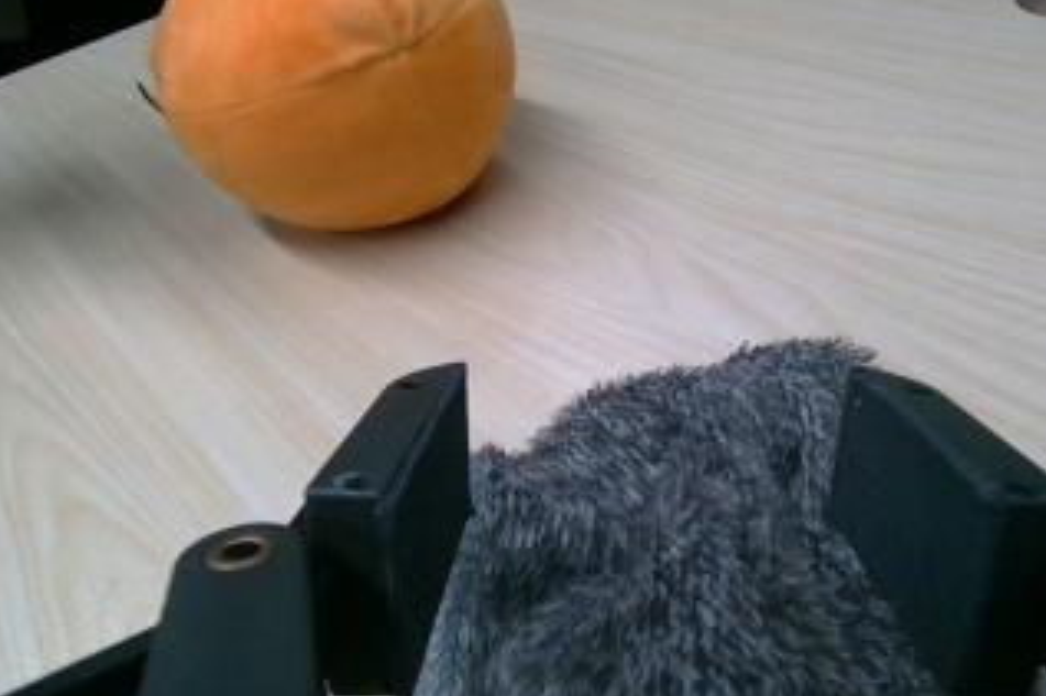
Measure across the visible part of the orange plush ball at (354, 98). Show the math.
Actual span ≈ 11.7 cm
Edge pixels: (160, 98), (509, 98)
Span in pixels = 509 - 160 = 349 px
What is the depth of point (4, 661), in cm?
17.1
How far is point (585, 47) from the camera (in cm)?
38.1
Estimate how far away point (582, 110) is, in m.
0.33
